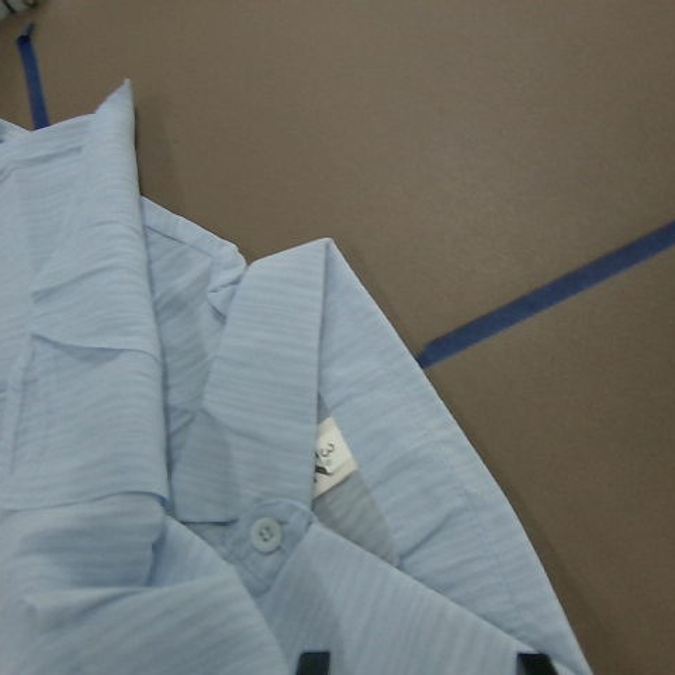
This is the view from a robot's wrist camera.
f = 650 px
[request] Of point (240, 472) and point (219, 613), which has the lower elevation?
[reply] Point (240, 472).
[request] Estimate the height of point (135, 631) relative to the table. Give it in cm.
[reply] 3.8cm.
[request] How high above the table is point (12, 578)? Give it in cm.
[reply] 3.5cm.
